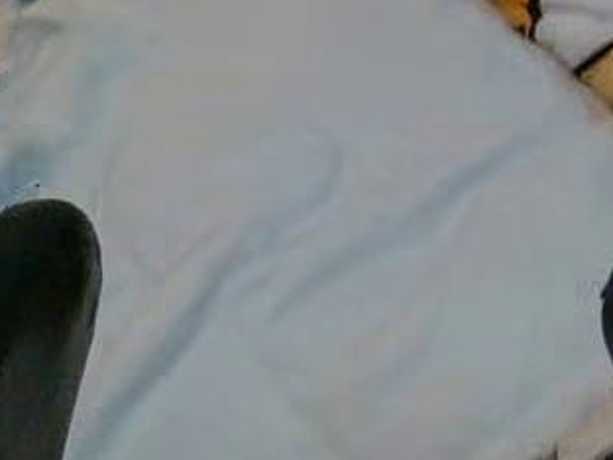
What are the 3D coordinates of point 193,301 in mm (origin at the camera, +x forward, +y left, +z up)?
(295, 42, -27)

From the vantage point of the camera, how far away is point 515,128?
1.203 feet

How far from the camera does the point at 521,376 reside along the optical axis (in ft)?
0.871

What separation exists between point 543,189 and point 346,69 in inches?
5.06

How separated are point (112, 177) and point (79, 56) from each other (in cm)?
11.2

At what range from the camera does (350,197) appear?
0.334 m

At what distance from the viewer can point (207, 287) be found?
0.299 m

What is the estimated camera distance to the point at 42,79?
406 millimetres

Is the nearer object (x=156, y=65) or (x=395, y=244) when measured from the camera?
(x=395, y=244)

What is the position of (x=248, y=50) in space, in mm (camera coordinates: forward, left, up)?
(430, 32, 97)

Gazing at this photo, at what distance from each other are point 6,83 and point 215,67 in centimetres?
10.7

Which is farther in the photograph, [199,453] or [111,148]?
[111,148]

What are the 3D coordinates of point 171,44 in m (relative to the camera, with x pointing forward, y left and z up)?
(0.435, 0.074, 0.102)

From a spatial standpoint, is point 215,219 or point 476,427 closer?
point 476,427

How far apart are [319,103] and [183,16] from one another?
125 millimetres

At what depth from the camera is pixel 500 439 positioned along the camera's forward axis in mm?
250

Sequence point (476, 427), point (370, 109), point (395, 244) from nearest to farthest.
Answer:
point (476, 427) → point (395, 244) → point (370, 109)

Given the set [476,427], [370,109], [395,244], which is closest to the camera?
[476,427]

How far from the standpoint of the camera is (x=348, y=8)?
46.5 cm

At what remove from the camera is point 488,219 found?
0.322 m

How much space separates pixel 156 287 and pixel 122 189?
61 millimetres

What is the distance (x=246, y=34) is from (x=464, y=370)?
0.821ft

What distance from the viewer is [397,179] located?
34.2 cm
